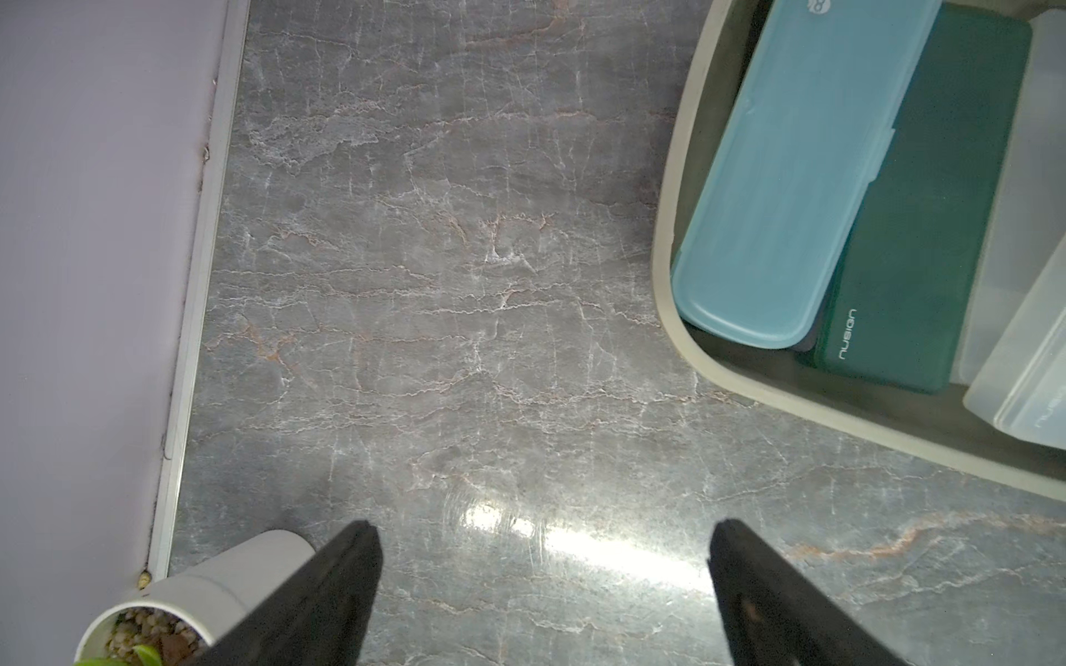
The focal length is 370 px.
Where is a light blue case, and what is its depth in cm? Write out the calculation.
Location: (808, 130)
Opposite edges: (725, 128), (868, 182)
Size in pixels = sqrt((868 - 725)^2 + (182 - 128)^2) = 153 px
Physical size ≈ 7.5 cm
Depth = focal length * physical size / size in pixels = 370 * 7.5 / 153 = 18.1 cm
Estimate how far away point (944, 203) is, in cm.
20.3
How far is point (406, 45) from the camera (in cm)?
26.1
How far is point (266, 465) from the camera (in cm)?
28.0
